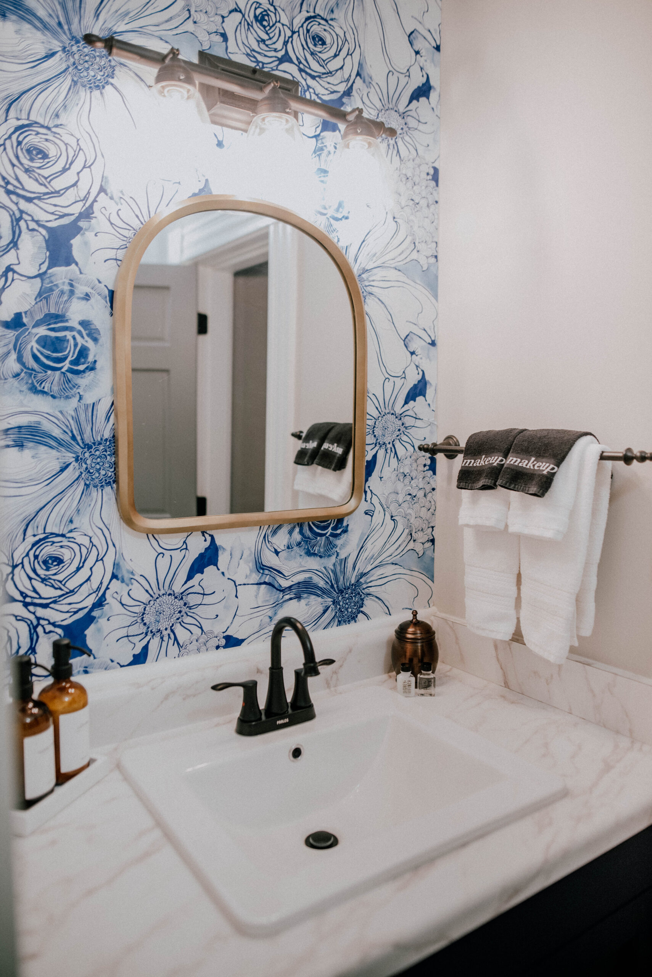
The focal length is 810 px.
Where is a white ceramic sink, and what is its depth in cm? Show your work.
Pixel: (335, 791)
Edge pixels: (159, 823), (553, 776)
Span in pixels = √((553 - 159)² + (823 - 776)²) = 397 px
Actual span ≈ 60.2 cm
Distance from the camera = focal length × actual span / span in pixels = 810 × 60.2 / 397 = 122.8 cm
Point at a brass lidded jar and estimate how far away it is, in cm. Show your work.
Pixel: (414, 645)
Edge pixels: (415, 677), (416, 611)
Span in pixels = √((416 - 415)² + (677 - 611)²) = 66 px
Actual span ≈ 12.3 cm
Distance from the camera = focal length × actual span / span in pixels = 810 × 12.3 / 66 = 151.0 cm
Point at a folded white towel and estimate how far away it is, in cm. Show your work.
Pixel: (559, 569)
Edge pixels: (538, 653), (591, 439)
Span in pixels = √((591 - 538)² + (653 - 439)²) = 220 px
Actual span ≈ 35.8 cm
Distance from the camera = focal length × actual span / span in pixels = 810 × 35.8 / 220 = 131.8 cm
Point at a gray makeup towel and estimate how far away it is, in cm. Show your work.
Pixel: (537, 459)
Edge pixels: (503, 487), (590, 431)
Span in pixels = √((590 - 503)² + (487 - 431)²) = 103 px
Actual span ≈ 16.7 cm
Distance from the camera = focal length × actual span / span in pixels = 810 × 16.7 / 103 = 131.3 cm
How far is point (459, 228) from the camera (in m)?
1.607
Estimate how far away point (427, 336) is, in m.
1.651
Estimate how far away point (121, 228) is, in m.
1.278
